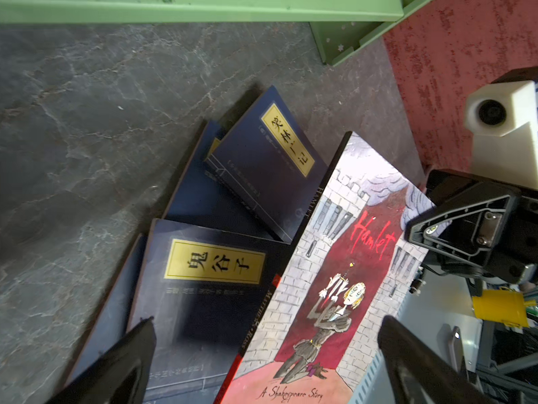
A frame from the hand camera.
Operator: How far away is the yellow label at (273,118) from the hand's fingertips?
[A] 3 inches [B] 9 inches [C] 5 inches [D] 2 inches
Robot: [B] 9 inches
Operator: Could you estimate how far the book at (264,160) is from the fingertips of the gripper?
[A] 3 inches [B] 12 inches [C] 5 inches [D] 7 inches
Robot: [D] 7 inches
Operator: Tell me whether the cover at (208,274) is left or right of the end effector.
[A] right [B] left
Robot: [B] left
Operator: I need the approach-axis distance from the fingertips to the cover at (208,274).
[A] 3 inches [B] 2 inches
Robot: [A] 3 inches
